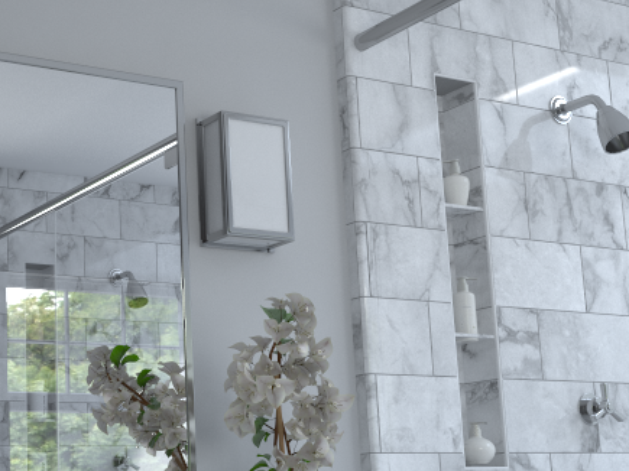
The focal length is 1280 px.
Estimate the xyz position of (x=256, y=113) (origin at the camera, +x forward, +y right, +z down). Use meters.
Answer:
(2.69, -0.12, -0.26)

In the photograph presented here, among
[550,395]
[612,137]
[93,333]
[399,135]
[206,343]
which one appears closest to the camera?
[93,333]

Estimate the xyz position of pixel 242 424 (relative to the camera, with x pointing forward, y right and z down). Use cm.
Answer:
(226, -13, 33)

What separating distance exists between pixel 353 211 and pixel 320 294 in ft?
0.65

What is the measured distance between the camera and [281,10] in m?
2.79

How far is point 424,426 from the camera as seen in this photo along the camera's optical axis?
5639 mm

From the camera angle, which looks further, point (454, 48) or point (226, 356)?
point (454, 48)

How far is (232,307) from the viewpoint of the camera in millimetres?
2557

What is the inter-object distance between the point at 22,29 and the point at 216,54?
1.43 feet

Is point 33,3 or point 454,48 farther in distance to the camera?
point 454,48

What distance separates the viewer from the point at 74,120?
2.40 m

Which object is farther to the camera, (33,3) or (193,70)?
(193,70)

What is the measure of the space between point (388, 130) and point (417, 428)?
1700 millimetres

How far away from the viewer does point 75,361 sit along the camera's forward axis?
2.30m

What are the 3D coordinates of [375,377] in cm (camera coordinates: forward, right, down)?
(268, 12, 29)

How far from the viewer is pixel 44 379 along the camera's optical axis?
7.38 ft

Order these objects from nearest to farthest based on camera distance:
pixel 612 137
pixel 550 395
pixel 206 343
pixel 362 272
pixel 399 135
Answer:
pixel 206 343 < pixel 362 272 < pixel 550 395 < pixel 612 137 < pixel 399 135

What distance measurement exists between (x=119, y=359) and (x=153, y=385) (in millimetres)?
86

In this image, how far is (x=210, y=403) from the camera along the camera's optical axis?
248 cm

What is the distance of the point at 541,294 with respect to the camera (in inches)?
228

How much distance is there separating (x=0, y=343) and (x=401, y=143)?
14.8 feet

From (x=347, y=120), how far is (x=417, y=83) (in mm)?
3985

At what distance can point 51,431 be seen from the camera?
7.34 feet
